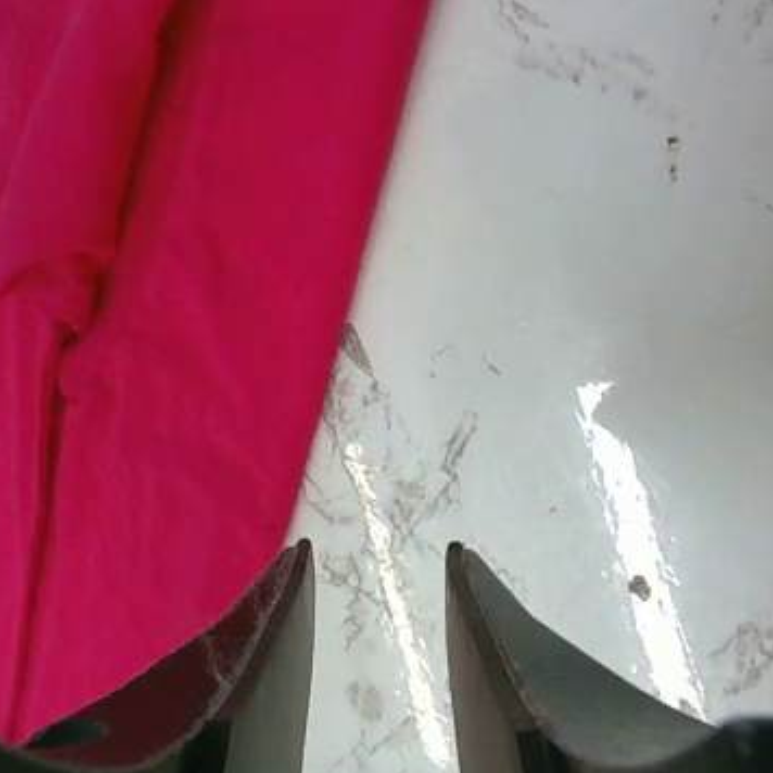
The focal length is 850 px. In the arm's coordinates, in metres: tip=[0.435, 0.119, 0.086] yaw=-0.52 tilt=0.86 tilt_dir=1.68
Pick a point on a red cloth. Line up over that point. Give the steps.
Red cloth: pixel (140, 120)
Where the gripper would land: (544, 484)
Error right in the picture: about -0.117 m
Error up in the picture: about 0.092 m
Picture right, in the arm's axes = (cos(yaw), sin(yaw)) = (cos(-0.52), sin(-0.52)) = (0.868, -0.497)
Picture up, in the arm's axes = (-sin(yaw), cos(yaw)) = (0.497, 0.868)
Move = error right * picture right + error up * picture up = -0.117 * (0.868, -0.497) + 0.092 * (0.497, 0.868) = (-0.056, 0.138) m
New position = tip + move = (0.435, 0.119) + (-0.056, 0.138) = (0.379, 0.257) m
Length of the move = sqrt((-0.056)^2 + 0.138^2) = 0.149 m
Lined up before moving (within 0.02 m)? 0.149 >= 0.02, so no
